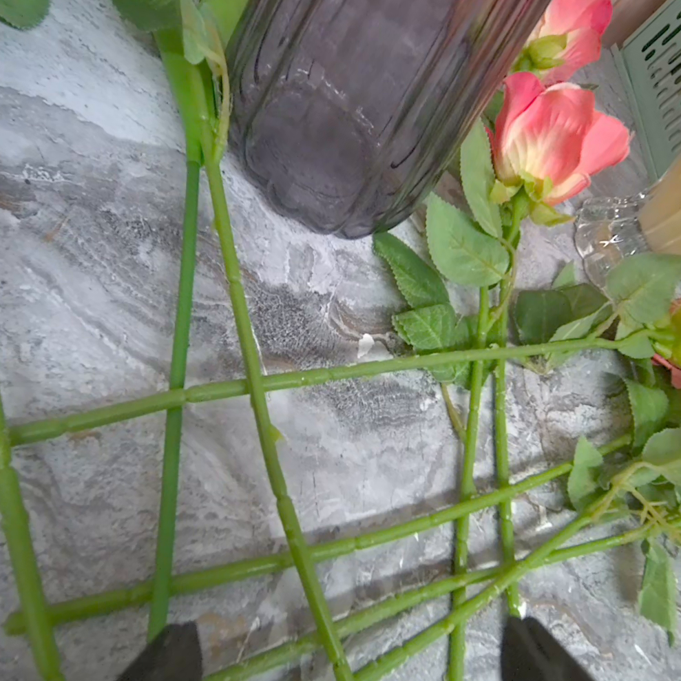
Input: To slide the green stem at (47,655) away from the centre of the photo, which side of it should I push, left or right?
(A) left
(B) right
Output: B
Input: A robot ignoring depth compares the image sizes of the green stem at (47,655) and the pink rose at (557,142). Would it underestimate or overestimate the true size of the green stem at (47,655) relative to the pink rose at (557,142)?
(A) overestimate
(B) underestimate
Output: A
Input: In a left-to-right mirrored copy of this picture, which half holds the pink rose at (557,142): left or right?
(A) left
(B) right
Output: A
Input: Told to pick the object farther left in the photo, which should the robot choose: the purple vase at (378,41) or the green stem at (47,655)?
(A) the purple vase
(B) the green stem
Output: B
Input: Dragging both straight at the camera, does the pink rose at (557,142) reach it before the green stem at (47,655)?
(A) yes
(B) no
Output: B
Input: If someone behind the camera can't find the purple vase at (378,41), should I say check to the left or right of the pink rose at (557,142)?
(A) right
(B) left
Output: B
